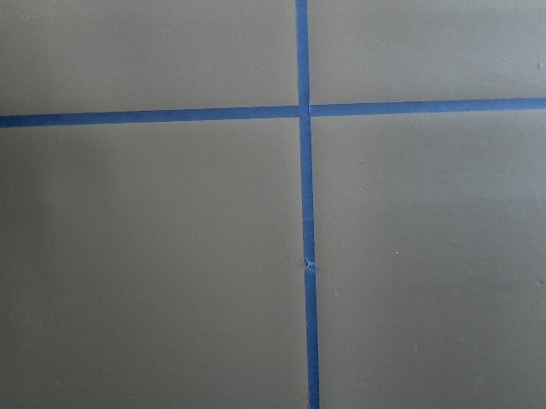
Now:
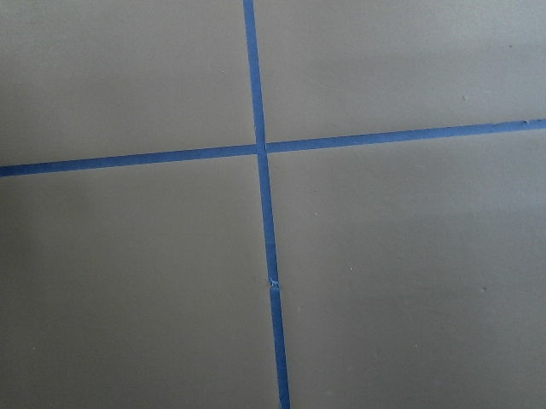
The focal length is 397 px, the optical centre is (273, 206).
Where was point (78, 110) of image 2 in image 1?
[95, 54]
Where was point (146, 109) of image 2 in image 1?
[174, 57]
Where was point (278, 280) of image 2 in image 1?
[315, 261]
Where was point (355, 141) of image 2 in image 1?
[412, 109]
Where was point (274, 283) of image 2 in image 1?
[310, 264]
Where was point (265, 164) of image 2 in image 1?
[308, 130]
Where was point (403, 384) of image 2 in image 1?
[442, 380]
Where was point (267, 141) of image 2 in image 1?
[311, 103]
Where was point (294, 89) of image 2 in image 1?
[346, 44]
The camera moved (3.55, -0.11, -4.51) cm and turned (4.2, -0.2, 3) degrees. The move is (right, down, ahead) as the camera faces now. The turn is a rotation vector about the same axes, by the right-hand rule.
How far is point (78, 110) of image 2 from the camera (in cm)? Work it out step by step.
In image 1: (95, 54)
Lens distortion: small
Without the rotation = (95, 54) rotated by (-4.2, 0.2, -3) degrees = (94, 96)
Parallax in x = 94 − 78 = 16 px
Pixels from centre = 94 − 273 = -179 px
Depth = (focal length × move right − pixels from centre × move ahead) / parallax = (397 × 3.55 − (-179) × (-4.51)) / 16 = (1409.35 − 807.29) / 16 = 602.06 / 16 = 37.6 cm
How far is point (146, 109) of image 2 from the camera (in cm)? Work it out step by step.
In image 1: (174, 57)
Lens distortion: small
Without the rotation = (174, 57) rotated by (-4.2, 0.2, -3) degrees = (171, 95)
Parallax in x = 171 − 146 = 25 px
Pixels from centre = 171 − 273 = -102 px
Depth = (focal length × move right − pixels from centre × move ahead) / parallax = (397 × 3.55 − (-102) × (-4.51)) / 25 = (1409.35 − 460.02) / 25 = 949.33 / 25 = 38.0 cm
